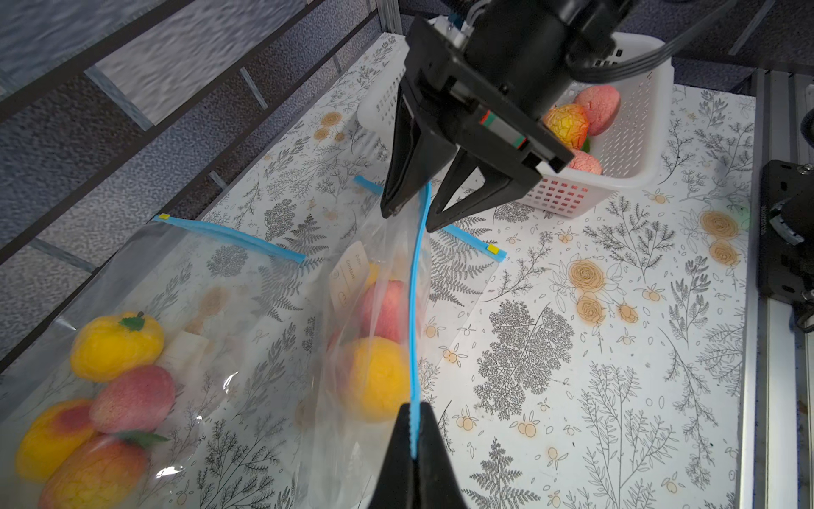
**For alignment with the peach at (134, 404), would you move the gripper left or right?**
Left

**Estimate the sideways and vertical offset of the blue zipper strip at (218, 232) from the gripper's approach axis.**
27.8 cm left and 7.4 cm down

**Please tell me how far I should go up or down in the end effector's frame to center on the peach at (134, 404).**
16.5 cm down

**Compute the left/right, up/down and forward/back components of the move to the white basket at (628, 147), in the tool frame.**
25.4 cm right, 4.0 cm up and 28.7 cm forward

